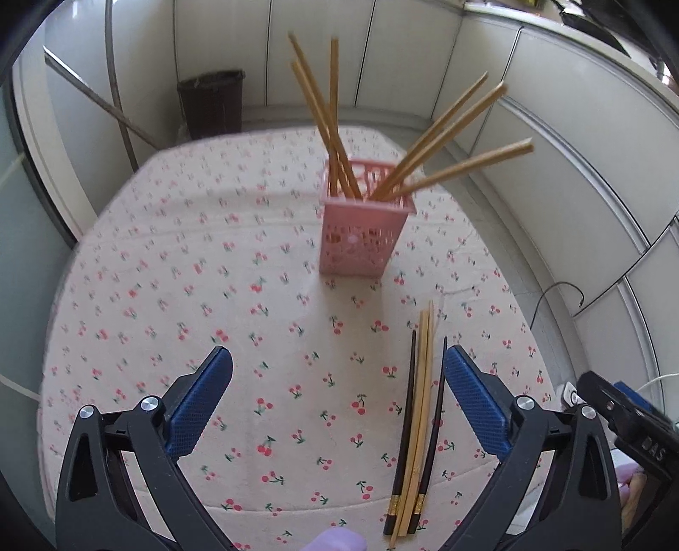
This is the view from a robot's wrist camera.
Am I right that the spot at pixel 480,240 is closer to the camera than the spot at pixel 152,134, or not? Write 1 for yes and 0 for no.
1

Checking: how far is the spot at pixel 294,143 from my camera right now? No need to be exact. Reply in plain English.
The depth is 417 millimeters.

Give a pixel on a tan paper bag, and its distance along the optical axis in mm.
I don't see any tan paper bag in this image.

Do you have the tabletop in sight? Write 1 for yes and 0 for no.
1

